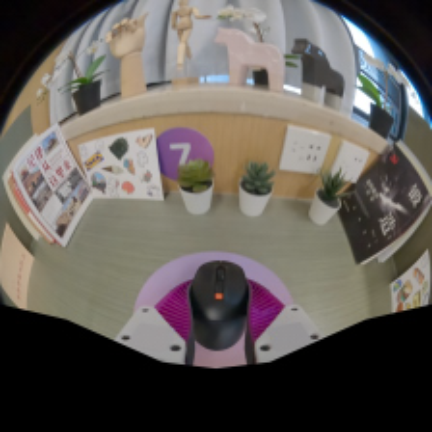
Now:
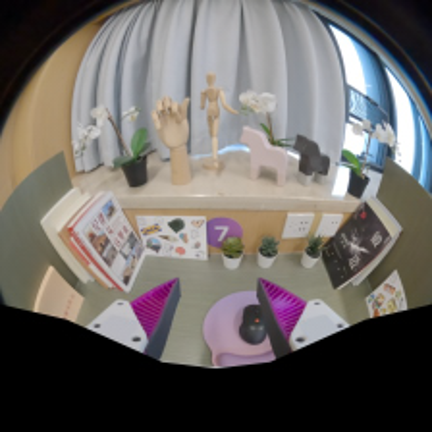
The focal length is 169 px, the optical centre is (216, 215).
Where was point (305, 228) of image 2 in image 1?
[317, 157]
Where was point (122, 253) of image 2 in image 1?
[58, 194]
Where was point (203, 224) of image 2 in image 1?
[152, 142]
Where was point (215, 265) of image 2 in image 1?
[174, 208]
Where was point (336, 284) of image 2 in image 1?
[359, 257]
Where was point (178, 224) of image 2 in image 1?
[121, 147]
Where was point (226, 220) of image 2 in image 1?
[186, 133]
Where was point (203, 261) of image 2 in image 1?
[158, 202]
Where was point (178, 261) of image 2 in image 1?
[127, 203]
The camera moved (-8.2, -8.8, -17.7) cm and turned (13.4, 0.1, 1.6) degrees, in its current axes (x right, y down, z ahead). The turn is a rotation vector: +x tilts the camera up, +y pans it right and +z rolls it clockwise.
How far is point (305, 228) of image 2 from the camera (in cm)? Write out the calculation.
Same point in image 1: (317, 157)
Lens distortion: too large to triangulate
Depth by eye ≈ 45.6 cm
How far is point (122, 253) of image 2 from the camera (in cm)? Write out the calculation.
Same point in image 1: (58, 194)
Lens distortion: too large to triangulate
Depth by eye ≈ 42.0 cm
